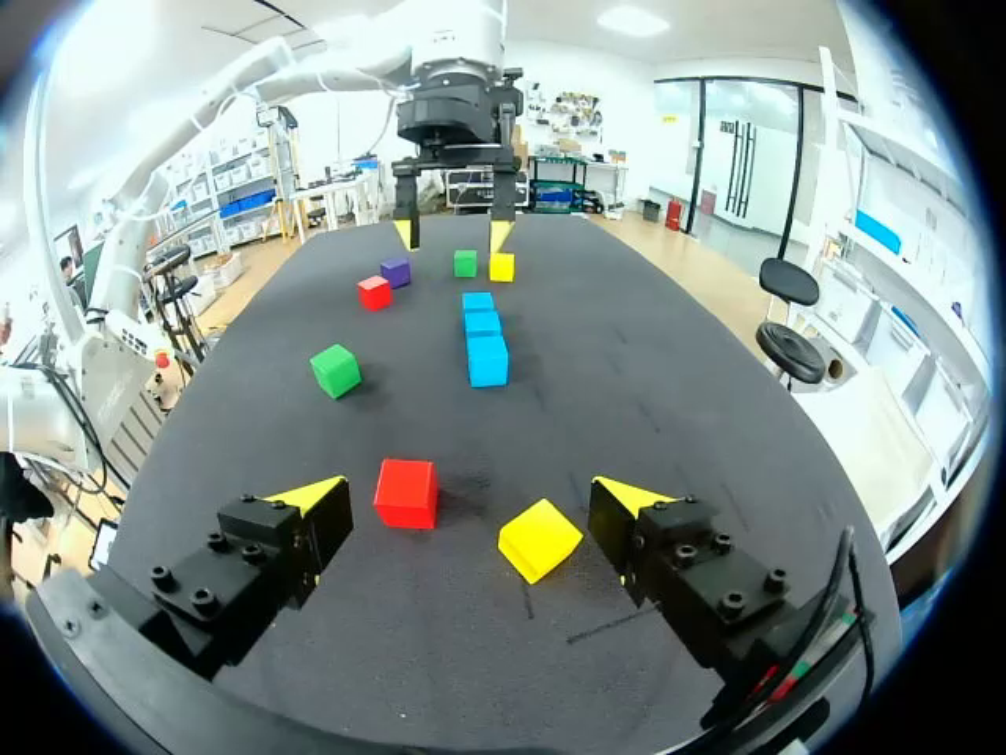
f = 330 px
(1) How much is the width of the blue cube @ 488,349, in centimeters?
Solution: 3.2 centimeters
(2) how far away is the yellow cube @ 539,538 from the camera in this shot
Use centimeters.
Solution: 14.4 centimeters
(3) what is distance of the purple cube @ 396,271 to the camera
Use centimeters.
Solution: 41.5 centimeters
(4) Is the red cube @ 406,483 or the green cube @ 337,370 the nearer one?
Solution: The red cube
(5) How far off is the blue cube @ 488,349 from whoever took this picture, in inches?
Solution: 10.5 inches
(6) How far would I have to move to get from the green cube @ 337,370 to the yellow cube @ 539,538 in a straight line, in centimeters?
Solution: 19.8 centimeters
